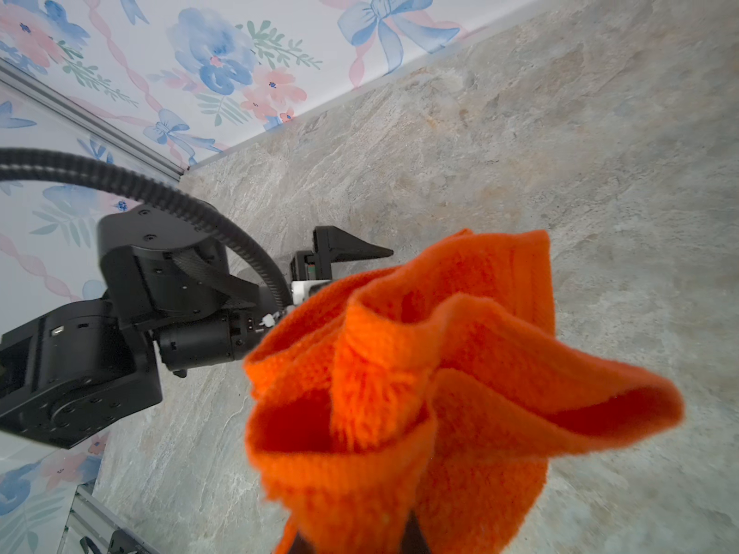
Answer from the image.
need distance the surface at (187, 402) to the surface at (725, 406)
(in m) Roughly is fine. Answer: 0.67
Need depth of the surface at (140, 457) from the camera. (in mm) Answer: 566
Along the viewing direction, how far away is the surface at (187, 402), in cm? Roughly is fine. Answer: 54
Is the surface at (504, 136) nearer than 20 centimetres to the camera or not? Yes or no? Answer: no
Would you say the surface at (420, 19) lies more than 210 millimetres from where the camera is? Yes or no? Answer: yes
